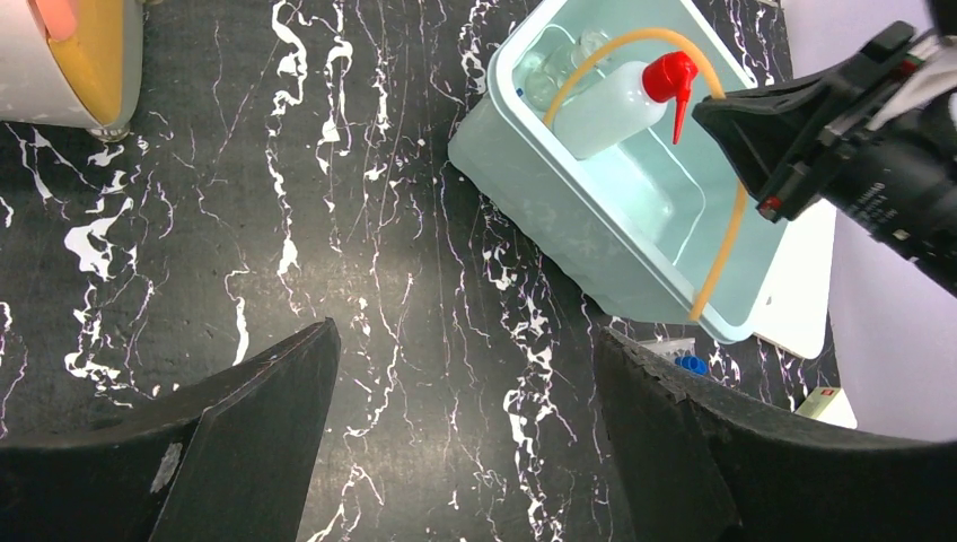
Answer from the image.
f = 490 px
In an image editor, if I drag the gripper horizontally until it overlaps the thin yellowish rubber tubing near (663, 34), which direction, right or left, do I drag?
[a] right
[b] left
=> [a]
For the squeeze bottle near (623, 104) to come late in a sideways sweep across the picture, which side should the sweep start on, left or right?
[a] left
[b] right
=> [a]
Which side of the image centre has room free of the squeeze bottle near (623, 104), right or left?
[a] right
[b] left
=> [b]
